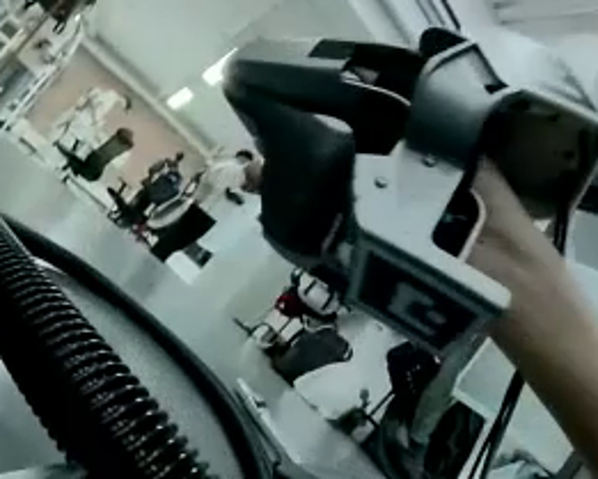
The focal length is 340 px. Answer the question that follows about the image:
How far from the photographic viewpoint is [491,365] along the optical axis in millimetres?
2268

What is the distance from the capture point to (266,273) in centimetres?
306.9

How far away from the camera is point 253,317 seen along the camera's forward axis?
3.052 meters

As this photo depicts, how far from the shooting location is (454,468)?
7.748 ft

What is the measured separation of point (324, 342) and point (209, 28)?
3.741 meters

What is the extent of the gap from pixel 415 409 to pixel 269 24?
3.433 m

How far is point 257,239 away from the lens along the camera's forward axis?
336.7 centimetres

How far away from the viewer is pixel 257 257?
3160 millimetres

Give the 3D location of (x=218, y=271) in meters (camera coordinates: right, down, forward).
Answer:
(-0.787, 0.312, 3.393)

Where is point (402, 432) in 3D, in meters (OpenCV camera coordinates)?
(0.600, 0.990, 1.729)

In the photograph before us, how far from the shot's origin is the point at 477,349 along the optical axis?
7.807 feet

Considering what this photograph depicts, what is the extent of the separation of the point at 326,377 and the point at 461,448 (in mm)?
1483

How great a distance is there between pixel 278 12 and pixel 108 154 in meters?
2.292

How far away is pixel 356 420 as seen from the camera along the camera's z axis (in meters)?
1.851

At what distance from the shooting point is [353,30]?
270.8cm

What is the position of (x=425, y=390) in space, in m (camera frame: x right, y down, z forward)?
(0.712, 0.779, 1.804)

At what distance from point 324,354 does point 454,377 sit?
0.768 m
